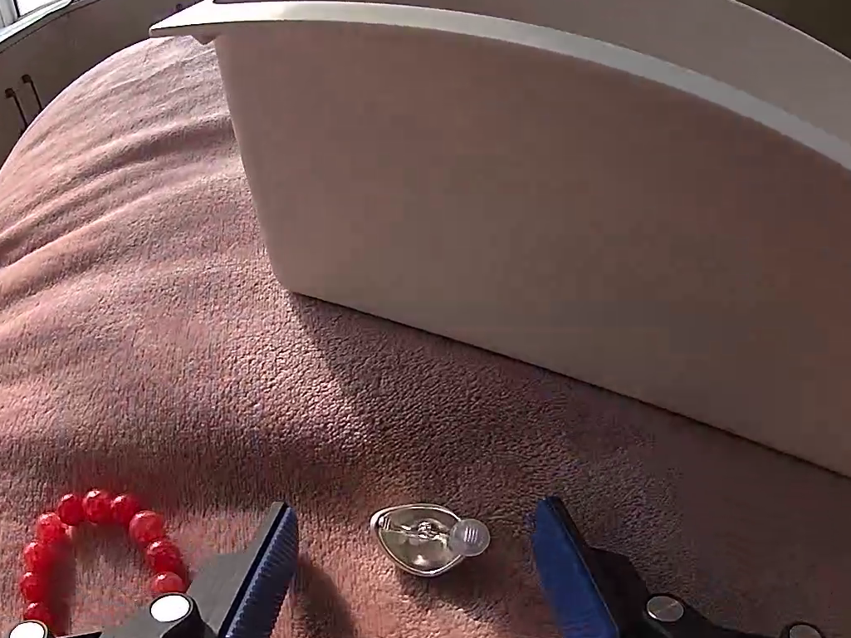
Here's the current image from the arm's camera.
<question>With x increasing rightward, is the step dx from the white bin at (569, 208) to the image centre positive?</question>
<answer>no</answer>
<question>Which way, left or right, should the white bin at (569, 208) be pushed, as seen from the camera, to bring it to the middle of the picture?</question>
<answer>left</answer>
